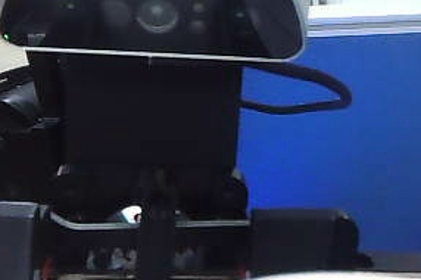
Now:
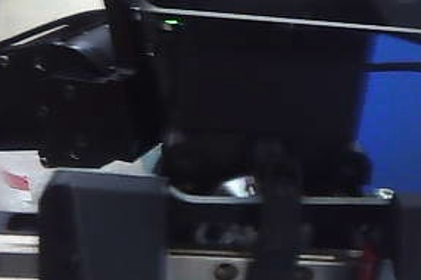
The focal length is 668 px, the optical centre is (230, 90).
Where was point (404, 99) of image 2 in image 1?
[352, 146]
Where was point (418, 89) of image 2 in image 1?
[365, 136]
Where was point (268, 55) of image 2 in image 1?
moved
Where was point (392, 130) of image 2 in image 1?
[342, 176]
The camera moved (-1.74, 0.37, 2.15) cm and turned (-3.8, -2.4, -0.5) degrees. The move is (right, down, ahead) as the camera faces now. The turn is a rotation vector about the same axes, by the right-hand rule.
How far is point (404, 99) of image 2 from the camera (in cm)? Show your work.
In image 1: (352, 146)
Lens distortion: small
Corrected for the turn = (352, 146) rotated by (3.8, 2.4, 0.5) degrees = (380, 103)
Disparity in x = 380 - 404 = -24 px
Pixels from centre = 380 - 230 = 150 px
Depth = (focal length * move right - pixels from centre * move ahead) / disparity = (668 * (-1.74) - 150 * 2.15) / (-24) = (-1162.32 - 322.5) / (-24) = -1484.82 / (-24) = 61.9 cm
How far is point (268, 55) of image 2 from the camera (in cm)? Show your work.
In image 1: it moved, so can't triangulate
Estimated depth ~ 16.2 cm
